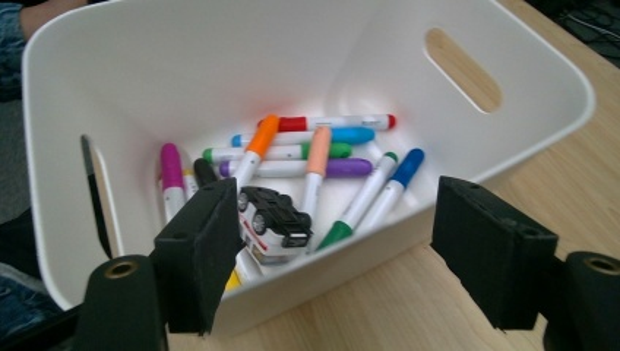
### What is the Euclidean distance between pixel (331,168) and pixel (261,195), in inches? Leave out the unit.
2.7

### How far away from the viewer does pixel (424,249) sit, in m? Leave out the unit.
0.269

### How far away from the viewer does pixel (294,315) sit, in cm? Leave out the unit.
23.9

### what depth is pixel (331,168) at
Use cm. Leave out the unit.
28.0

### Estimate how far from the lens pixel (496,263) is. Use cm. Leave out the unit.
7.2

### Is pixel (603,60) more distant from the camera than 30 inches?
no

